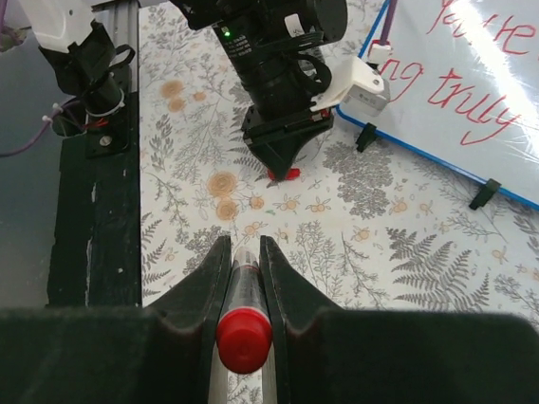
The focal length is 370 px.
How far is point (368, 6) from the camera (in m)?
0.642
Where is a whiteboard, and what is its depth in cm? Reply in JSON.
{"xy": [469, 73], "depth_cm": 41.9}
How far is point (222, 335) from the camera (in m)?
0.069
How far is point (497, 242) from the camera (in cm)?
40.4
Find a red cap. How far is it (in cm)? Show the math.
Location: (243, 330)
Edges: (244, 307), (244, 373)
Span in pixels = 373 − 307 = 66 px
Physical span ≈ 1.2 cm
Distance = focal length × physical span / span in pixels = 370 × 1.2 / 66 = 6.7 cm
